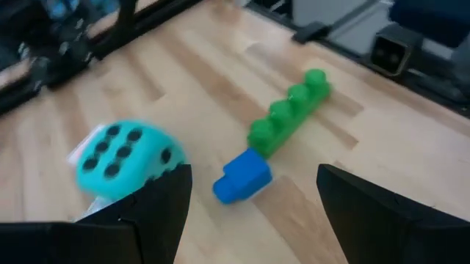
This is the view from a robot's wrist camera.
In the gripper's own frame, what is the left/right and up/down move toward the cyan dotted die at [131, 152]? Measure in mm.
left 106 mm, then down 34 mm
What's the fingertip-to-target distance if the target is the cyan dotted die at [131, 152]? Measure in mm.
~150 mm
